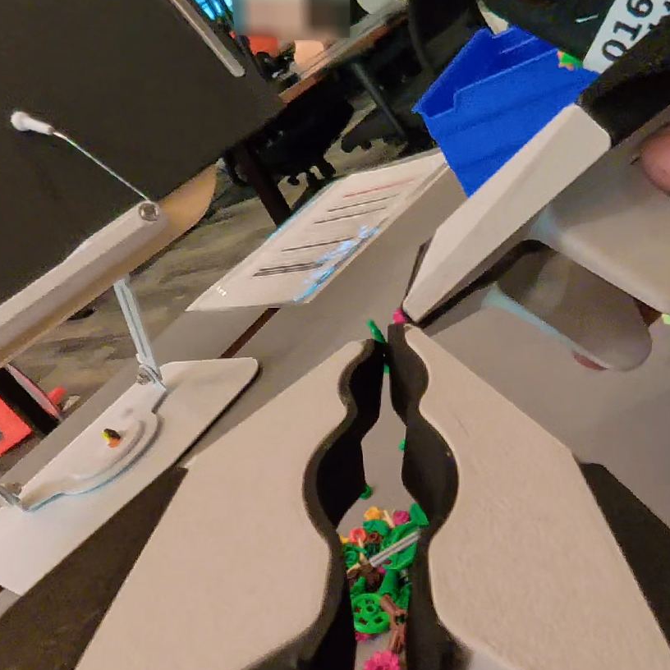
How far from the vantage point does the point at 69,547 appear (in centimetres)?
42.0

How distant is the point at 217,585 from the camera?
0.247ft

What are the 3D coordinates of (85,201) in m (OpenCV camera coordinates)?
(-0.146, -0.076, 0.421)

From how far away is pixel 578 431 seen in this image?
0.925ft

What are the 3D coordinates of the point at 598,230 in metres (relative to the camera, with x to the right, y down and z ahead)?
(0.065, -0.025, 0.161)

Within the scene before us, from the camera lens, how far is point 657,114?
165 millimetres

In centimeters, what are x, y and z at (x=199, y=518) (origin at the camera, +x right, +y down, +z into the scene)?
(-1.7, 2.4, 8.6)

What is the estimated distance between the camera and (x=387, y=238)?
616mm

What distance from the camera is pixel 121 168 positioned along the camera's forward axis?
1.427 feet

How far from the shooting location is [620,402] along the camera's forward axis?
0.931 ft

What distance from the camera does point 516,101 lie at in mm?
451

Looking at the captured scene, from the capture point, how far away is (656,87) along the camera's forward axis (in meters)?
0.17
